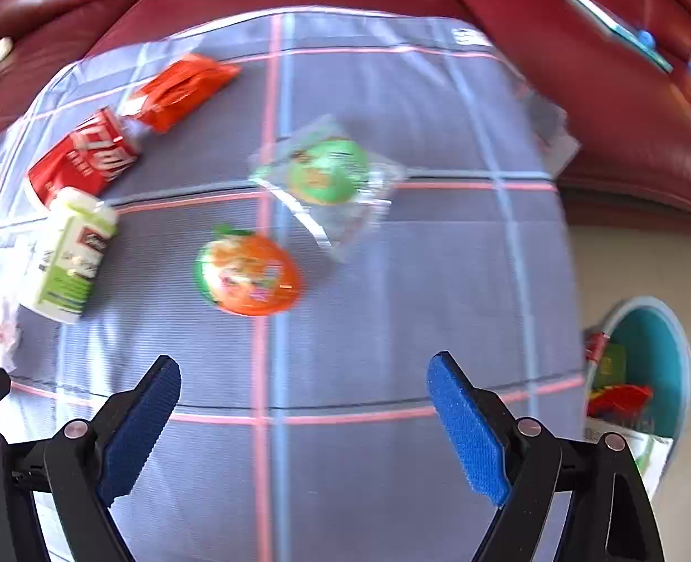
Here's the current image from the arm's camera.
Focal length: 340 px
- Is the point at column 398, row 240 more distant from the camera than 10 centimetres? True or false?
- true
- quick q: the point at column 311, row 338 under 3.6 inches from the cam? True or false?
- false
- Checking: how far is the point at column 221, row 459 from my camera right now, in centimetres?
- Looks like 18.0 centimetres.
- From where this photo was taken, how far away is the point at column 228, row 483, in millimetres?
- Roughly 176 millimetres.
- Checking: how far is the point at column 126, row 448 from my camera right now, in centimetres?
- 6.5 centimetres, roughly.
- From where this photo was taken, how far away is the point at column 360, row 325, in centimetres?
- The camera is 20.7 centimetres from the point at column 360, row 325.
